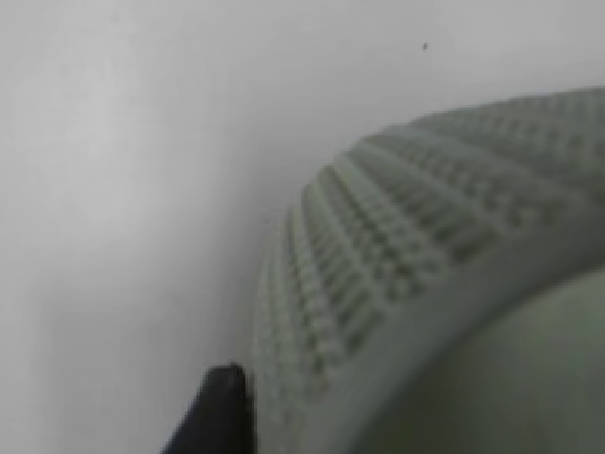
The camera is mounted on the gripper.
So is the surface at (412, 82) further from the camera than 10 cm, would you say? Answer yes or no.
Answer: yes
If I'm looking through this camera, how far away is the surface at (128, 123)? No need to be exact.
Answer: about 20 cm
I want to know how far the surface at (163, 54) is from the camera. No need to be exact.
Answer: about 20 cm
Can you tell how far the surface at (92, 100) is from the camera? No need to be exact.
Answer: about 20 cm
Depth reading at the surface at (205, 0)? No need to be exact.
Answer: about 20 cm
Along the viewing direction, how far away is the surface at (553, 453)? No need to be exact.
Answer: about 19 cm
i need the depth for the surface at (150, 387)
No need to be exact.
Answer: about 21 cm
